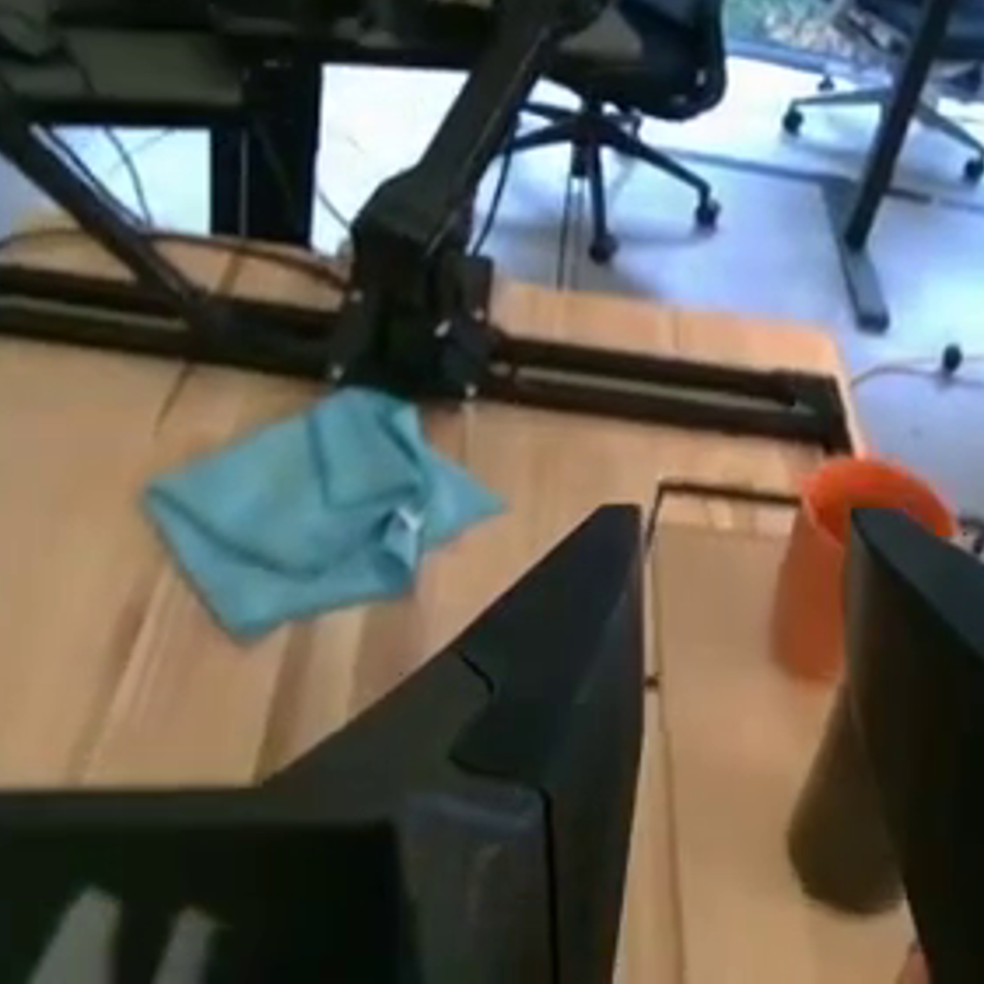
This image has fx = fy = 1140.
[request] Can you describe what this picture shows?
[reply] A robot gripper is over a wooden table that holds a crumpled cloth and a cup-like container, with office chairs in the background.
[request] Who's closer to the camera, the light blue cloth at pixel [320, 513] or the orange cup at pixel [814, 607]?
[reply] orange cup
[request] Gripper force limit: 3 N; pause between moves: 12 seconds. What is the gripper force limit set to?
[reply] The gripper force limit is set to 3 N.
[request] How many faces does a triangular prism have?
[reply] A triangular prism has five faces.
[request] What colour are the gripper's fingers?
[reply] Black
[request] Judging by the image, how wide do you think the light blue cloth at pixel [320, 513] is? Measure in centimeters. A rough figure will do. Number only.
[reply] 20
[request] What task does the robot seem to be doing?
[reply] Tabletop handling of objects
